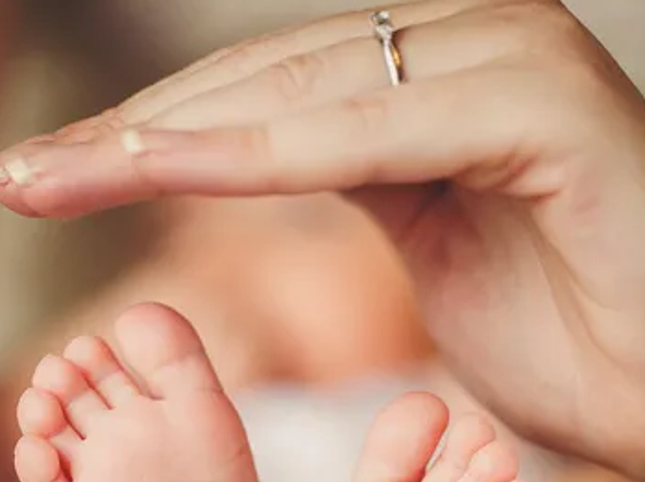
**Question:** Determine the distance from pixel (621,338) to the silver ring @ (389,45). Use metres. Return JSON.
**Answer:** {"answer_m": 0.067}

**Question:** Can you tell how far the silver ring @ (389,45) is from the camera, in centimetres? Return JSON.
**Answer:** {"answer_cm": 30.8}

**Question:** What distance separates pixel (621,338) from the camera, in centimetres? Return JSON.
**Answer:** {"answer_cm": 33.2}

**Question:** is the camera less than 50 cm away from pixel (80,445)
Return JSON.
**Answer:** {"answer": true}

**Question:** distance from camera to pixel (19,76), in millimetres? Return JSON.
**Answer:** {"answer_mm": 353}

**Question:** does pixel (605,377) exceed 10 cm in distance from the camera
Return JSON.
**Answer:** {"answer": true}

